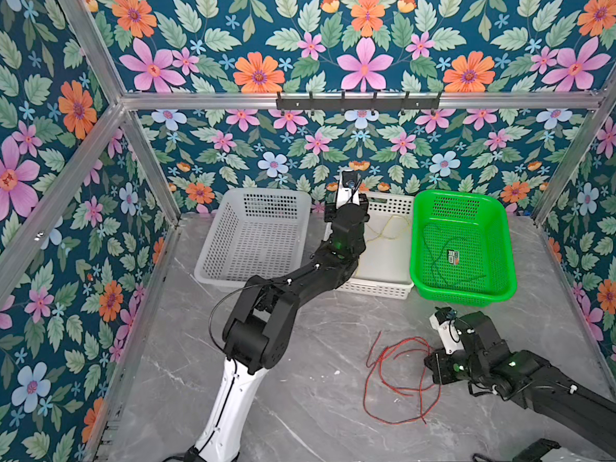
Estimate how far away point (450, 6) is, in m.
0.79
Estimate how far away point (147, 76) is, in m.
0.90
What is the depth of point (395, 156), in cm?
109.7
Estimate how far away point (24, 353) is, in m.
0.69
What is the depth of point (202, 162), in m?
1.10
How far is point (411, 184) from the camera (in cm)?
117.3
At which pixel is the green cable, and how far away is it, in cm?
(434, 263), 109.4 cm
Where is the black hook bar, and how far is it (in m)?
(374, 103), 0.932 m
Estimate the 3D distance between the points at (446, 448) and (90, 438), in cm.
78.6
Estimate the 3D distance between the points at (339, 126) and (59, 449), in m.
0.96
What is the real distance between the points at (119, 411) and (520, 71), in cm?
121.8
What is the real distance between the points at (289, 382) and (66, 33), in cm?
88.9
